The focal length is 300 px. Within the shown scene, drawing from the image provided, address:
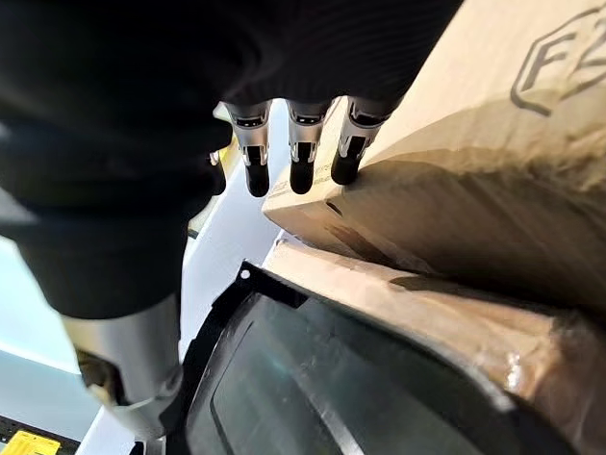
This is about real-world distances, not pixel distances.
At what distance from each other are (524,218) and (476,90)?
0.142 ft

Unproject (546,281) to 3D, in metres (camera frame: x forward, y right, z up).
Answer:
(0.106, 0.082, -0.018)

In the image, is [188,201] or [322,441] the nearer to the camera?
[188,201]

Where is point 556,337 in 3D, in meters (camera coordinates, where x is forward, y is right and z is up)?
(0.094, 0.076, -0.033)

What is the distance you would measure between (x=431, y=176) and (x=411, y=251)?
62mm

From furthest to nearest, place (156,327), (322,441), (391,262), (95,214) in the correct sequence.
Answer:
(391,262) > (322,441) > (156,327) > (95,214)

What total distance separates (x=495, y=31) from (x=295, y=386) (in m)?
0.158

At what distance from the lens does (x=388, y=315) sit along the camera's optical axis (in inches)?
5.21

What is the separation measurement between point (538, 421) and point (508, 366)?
0.016m

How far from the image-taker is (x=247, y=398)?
15.9 centimetres

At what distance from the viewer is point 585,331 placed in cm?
9.6

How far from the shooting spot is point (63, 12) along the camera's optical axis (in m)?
0.037

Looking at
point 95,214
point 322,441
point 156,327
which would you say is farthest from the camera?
point 322,441

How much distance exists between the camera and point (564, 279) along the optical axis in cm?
10.0

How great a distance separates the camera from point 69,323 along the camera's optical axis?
0.064 metres

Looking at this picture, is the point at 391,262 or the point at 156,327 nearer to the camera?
the point at 156,327

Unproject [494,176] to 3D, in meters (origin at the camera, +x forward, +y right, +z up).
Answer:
(0.082, 0.049, 0.013)

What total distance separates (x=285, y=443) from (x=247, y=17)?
14.3 cm

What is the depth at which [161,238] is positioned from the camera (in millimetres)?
59

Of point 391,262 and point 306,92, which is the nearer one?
point 306,92

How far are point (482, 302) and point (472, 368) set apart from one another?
34 millimetres

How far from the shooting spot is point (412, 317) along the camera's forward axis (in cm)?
12.3

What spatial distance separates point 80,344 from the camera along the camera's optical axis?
6.8 cm
